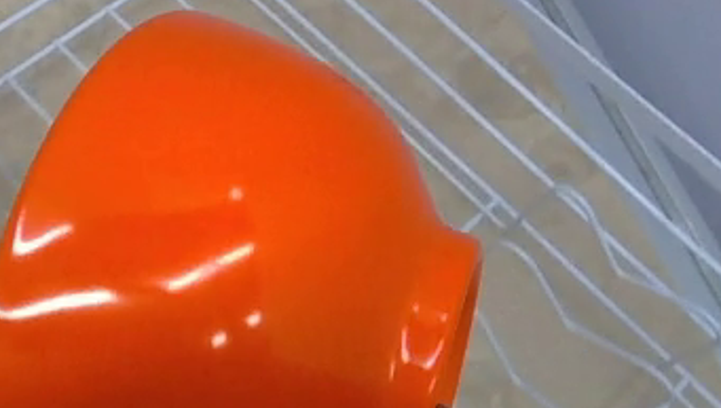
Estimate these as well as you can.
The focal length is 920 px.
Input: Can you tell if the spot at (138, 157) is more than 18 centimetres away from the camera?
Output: no
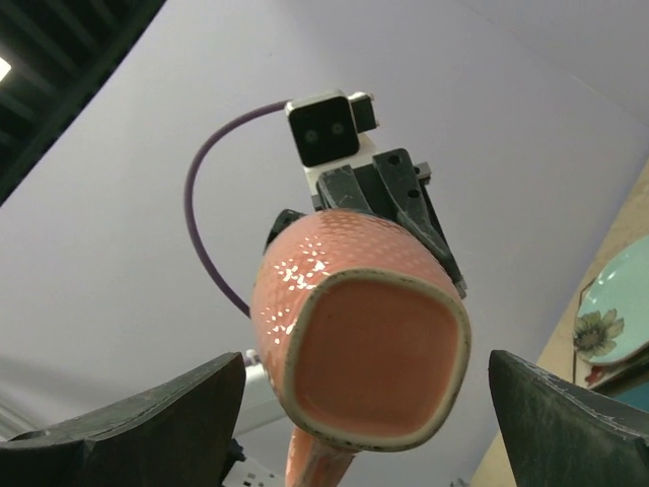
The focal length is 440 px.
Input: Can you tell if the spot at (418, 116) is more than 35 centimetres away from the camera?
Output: yes
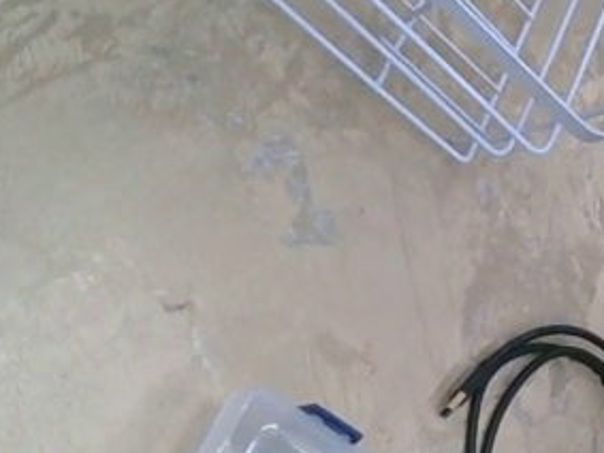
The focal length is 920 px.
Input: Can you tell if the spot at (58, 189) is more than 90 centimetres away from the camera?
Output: no
